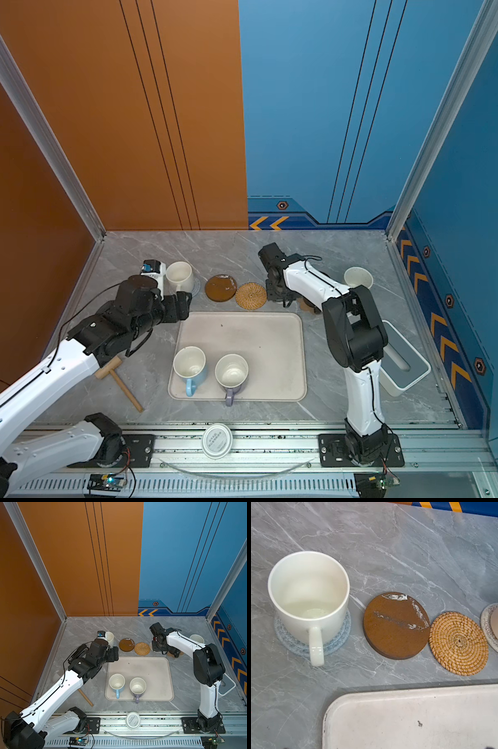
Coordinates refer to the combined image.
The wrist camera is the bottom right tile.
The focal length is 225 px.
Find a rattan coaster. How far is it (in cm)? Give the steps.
Position in the image: (457, 643)
Edge pixels: (433, 621), (484, 667)
Span in pixels = √((484 - 433)² + (667 - 621)²) = 69 px
Physical span ≈ 10.8 cm
Distance = focal length × physical span / span in pixels = 225 × 10.8 / 69 = 35.2 cm
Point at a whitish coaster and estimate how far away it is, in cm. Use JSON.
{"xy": [489, 631], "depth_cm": 39.7}
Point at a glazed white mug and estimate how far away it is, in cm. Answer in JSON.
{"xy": [308, 600], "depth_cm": 31.0}
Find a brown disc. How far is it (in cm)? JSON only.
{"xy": [395, 626], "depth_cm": 35.4}
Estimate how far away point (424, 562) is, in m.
0.440
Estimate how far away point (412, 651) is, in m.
0.343
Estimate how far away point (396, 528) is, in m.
0.463
